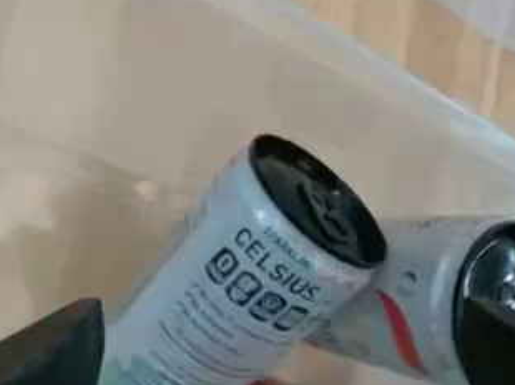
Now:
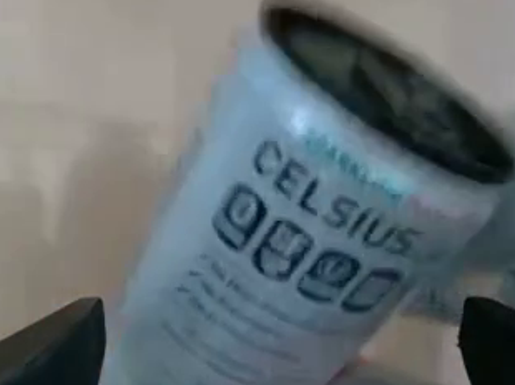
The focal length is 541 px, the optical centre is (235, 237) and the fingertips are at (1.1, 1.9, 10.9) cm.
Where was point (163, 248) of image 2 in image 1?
[168, 276]
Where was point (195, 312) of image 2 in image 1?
[184, 318]
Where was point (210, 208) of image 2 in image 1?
[205, 258]
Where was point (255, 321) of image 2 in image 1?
[221, 327]
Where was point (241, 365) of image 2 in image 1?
[207, 355]
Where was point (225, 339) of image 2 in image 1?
[200, 337]
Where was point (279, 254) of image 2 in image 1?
[242, 290]
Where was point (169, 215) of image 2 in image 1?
[175, 255]
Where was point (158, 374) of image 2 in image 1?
[151, 356]
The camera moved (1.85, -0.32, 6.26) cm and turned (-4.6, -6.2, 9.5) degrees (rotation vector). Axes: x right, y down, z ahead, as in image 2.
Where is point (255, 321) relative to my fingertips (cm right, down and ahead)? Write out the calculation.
Same point in image 1: (221, 327)
Lens distortion: small
Without the rotation = (221, 327) rotated by (4.6, 6.2, -9.5) degrees = (291, 280)
Shift in y = 280 − 321 = -41 px
Pixels from centre = 280 − 237 = 43 px
Depth = (focal length × move down − pixels from centre × move ahead) ÷ shift = (541 × (-0.32) − 43 × 6.26) ÷ (-41) = (-173.12 − 269.18) ÷ (-41) = -442.3 ÷ (-41) = 10.8 cm
Right of the camera = (x − centre x) × depth ÷ focal length = (255 − 235) × 10.8 ÷ 541 = 0.4 cm
Down from the camera = (y − centre y) × depth ÷ focal length = (321 − 237) × 10.8 ÷ 541 = 1.7 cm
Offset = (right, down, depth) − fingertips = (0.4, 1.7, 10.8) − (1.1, 1.9, 10.9) = (-0.7, -0.2, -0.1) cm
Between the fingers? yes
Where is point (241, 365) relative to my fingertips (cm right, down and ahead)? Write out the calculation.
Same point in image 1: (207, 355)
Lens distortion: small
Without the rotation = (207, 355) rotated by (4.6, 6.2, -9.5) degrees = (281, 309)
Shift in y = 309 − 365 = -56 px
Pixels from centre = 309 − 237 = 72 px
Depth = (focal length × move down − pixels from centre × move ahead) ÷ shift = (541 × (-0.32) − 72 × 6.26) ÷ (-56) = (-173.12 − 450.72) ÷ (-56) = -623.84 ÷ (-56) = 11.1 cm
Right of the camera = (x − centre x) × depth ÷ focal length = (241 − 235) × 11.1 ÷ 541 = 0.1 cm
Down from the camera = (y − centre y) × depth ÷ focal length = (365 − 237) × 11.1 ÷ 541 = 2.6 cm
Offset = (right, down, depth) − fingertips = (0.1, 2.6, 11.1) − (1.1, 1.9, 10.9) = (-1.0, 0.7, 0.2) cm
Between the fingers? yes
